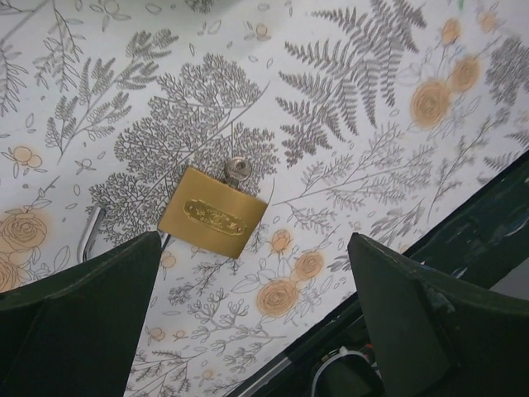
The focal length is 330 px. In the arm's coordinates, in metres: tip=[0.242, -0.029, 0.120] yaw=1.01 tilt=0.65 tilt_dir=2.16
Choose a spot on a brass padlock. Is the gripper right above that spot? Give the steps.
Brass padlock: at (208, 214)
Where the gripper would land: (219, 192)
Error right in the picture ≈ -0.008 m
Error up in the picture ≈ -0.016 m
Picture right, in the arm's axes = (cos(yaw), sin(yaw)) = (cos(1.01), sin(1.01)) = (0.532, 0.847)
Picture up, in the arm's axes = (-sin(yaw), cos(yaw)) = (-0.847, 0.532)
Move = error right × picture right + error up × picture up = -0.008 × (0.532, 0.847) + (-0.016) × (-0.847, 0.532) = (0.009, -0.015) m
Goal = tip + move = (0.242, -0.029) + (0.009, -0.015) = (0.251, -0.044) m
Length of the move = √(0.009² + (-0.015)²) = 0.017 m
Lined up (within 0.02 m)? 0.017 < 0.02, so yes
